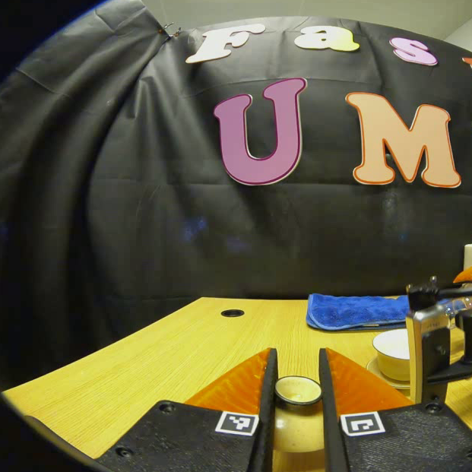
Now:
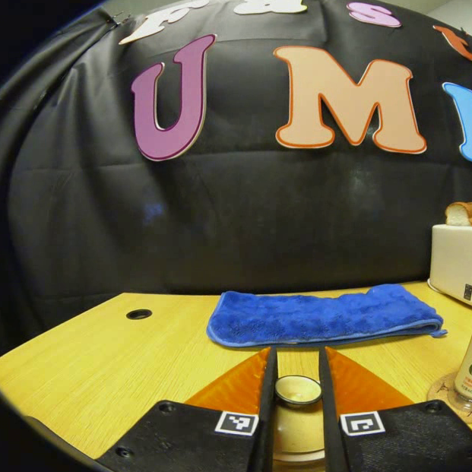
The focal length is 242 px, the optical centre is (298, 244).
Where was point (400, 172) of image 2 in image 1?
[441, 202]
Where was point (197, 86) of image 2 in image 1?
[293, 127]
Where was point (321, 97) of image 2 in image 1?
[384, 142]
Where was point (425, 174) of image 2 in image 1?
[459, 203]
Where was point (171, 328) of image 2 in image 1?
[270, 323]
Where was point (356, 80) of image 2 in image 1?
[409, 126]
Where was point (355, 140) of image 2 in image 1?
[409, 178]
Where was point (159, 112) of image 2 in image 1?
[249, 142]
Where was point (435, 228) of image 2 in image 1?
[467, 247]
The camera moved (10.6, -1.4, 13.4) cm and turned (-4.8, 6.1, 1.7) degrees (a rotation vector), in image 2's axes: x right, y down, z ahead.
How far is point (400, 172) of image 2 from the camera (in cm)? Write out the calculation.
Same point in image 1: (441, 202)
Lens distortion: too large to triangulate
Depth ≈ 47.2 cm
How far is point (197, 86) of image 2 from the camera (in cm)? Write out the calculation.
Same point in image 1: (293, 127)
Lens distortion: too large to triangulate
Depth ≈ 31.6 cm
